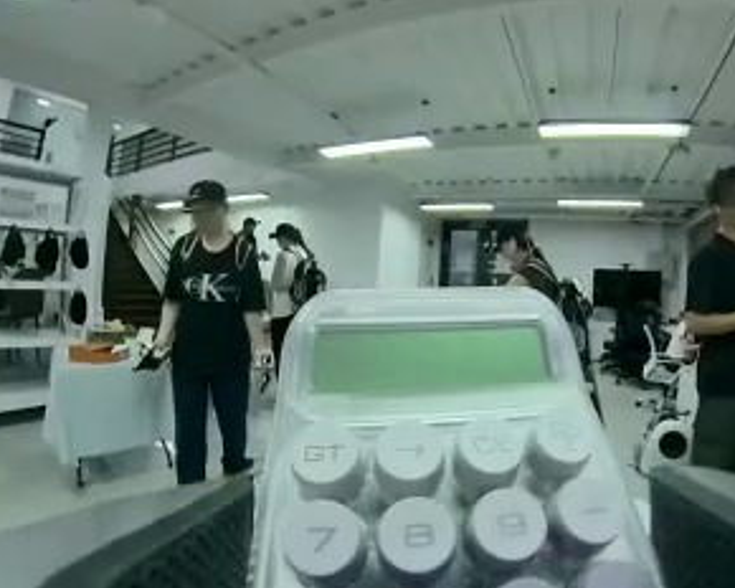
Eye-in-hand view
**Less than 7 m between the lens and the spot at column 414, row 105?
1) No 2) Yes**
2

**Work out how far the spot at column 120, row 112 is from the camera's viewpoint.
1) 6.4 m 2) 1.0 m 3) 1.8 m 4) 3.4 m**
4

**If you measured from the camera, how much farther would the spot at column 482, row 181 be than the spot at column 424, row 84?
1) 0.9 m 2) 1.9 m 3) 3.9 m**
2

**Work out how far the spot at column 667, row 62 is from the camera's viewpoint.
1) 1.9 m 2) 3.4 m**
1

**Looking at this photo, what's the depth of the spot at column 421, row 3?
1) 1.9 m 2) 0.4 m 3) 0.9 m 4) 0.2 m**
1

